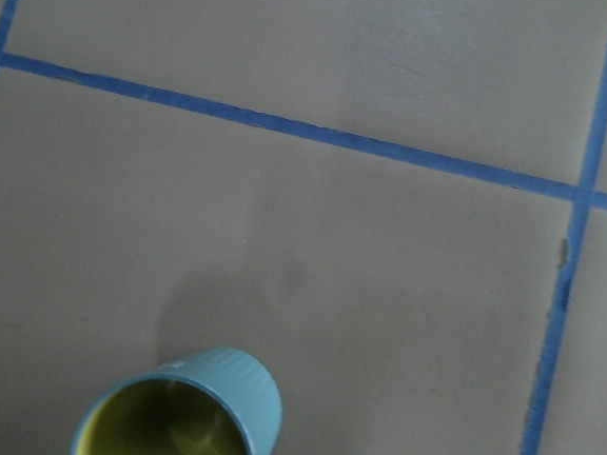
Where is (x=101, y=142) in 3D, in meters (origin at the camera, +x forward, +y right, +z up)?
(0.329, -0.134, 0.056)

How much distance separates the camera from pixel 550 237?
0.294 metres

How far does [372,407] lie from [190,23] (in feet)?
0.906

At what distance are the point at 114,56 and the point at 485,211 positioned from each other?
0.869 feet

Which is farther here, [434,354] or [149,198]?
[149,198]

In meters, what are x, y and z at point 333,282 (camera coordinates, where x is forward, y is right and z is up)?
(0.304, 0.019, -0.035)

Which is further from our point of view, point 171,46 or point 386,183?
point 171,46

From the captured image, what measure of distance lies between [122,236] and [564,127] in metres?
0.289

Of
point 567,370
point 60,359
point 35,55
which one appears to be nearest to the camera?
point 567,370

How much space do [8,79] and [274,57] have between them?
0.183m

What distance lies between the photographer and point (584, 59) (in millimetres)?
303

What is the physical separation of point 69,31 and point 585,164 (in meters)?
0.350

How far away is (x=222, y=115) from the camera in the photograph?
322mm

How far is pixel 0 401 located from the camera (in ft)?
1.040

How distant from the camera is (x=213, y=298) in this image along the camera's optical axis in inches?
12.24

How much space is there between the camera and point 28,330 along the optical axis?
0.320 metres

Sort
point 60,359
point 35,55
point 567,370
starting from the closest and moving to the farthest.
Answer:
point 567,370 → point 60,359 → point 35,55

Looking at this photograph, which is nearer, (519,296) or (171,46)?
(519,296)

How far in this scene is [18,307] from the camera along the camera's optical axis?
0.323m

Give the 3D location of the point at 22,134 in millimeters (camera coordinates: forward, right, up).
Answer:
(335, -189, 63)

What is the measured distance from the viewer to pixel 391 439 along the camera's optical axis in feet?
0.959

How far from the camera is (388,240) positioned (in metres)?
0.304

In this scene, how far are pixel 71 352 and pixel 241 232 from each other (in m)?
0.135
